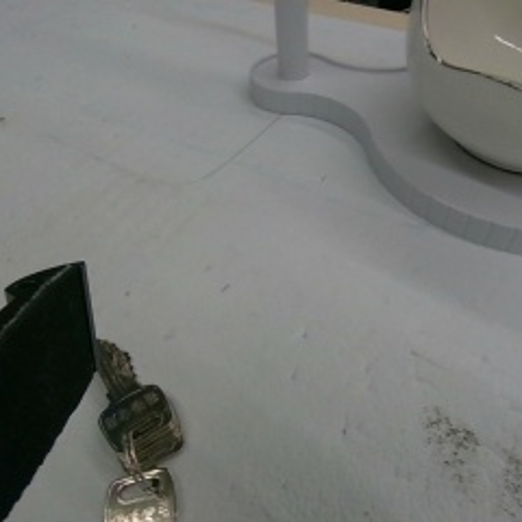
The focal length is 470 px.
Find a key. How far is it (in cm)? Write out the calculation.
Pixel: (140, 494)
Endpoints: (107, 494), (175, 494)
Apparent span = 175 - 107 = 68 px
Actual span ≈ 2.3 cm
Depth = focal length × actual span / apparent span = 470 × 2.3 / 68 = 15.9 cm
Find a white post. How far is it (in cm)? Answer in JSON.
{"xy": [296, 38], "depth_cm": 29.1}
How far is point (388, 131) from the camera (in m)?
0.261
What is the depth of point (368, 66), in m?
0.333
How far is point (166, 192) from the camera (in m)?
0.259
